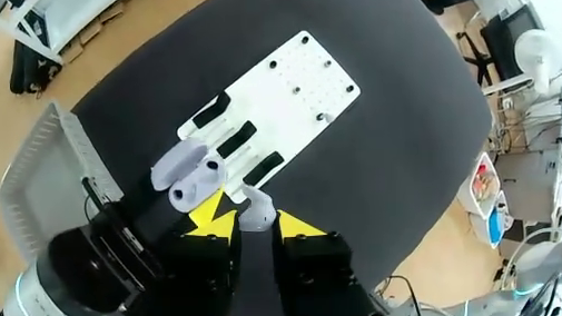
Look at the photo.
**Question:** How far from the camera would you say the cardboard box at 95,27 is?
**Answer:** 111.0 cm

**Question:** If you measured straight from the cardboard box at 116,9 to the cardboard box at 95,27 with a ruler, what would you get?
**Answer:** 17.9 cm

